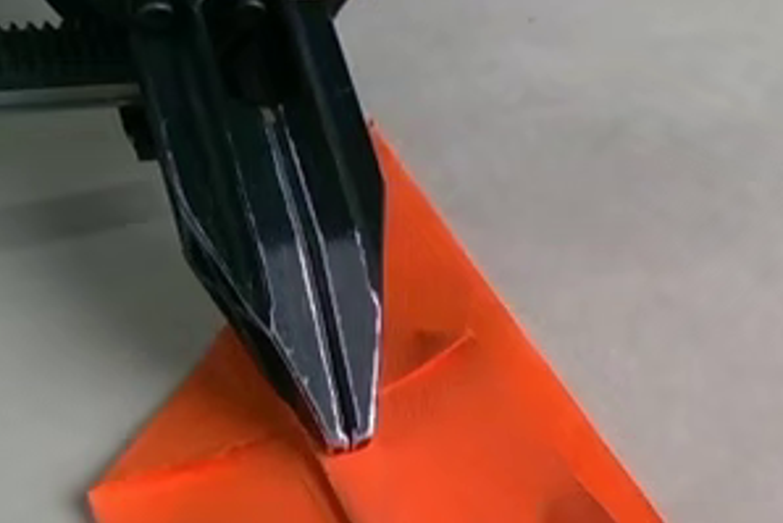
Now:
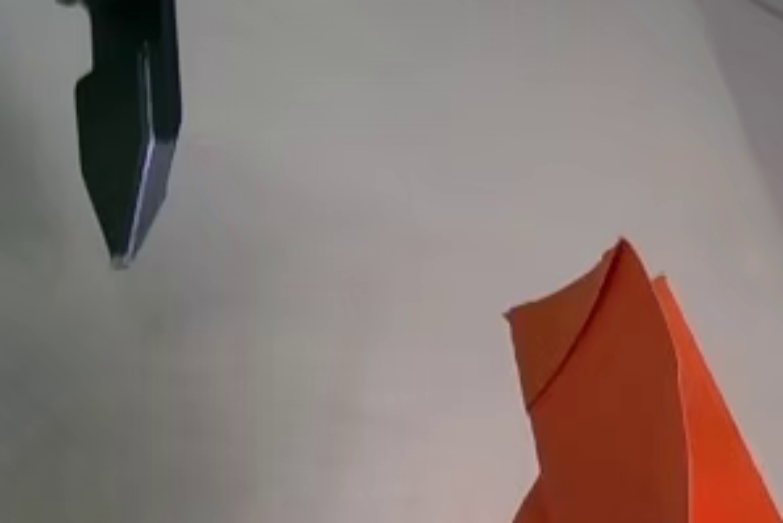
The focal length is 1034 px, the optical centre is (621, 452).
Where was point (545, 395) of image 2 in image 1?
moved
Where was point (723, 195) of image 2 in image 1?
out of view
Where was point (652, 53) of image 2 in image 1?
out of view
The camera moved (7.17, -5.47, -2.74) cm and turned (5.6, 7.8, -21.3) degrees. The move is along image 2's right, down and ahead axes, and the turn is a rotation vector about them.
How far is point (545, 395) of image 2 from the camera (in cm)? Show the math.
In image 1: it moved, so can't triangulate
Estimated depth ≈ 14.6 cm
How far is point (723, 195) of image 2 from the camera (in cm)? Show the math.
In image 1: out of view, so can't triangulate
Estimated depth ≈ 43.3 cm
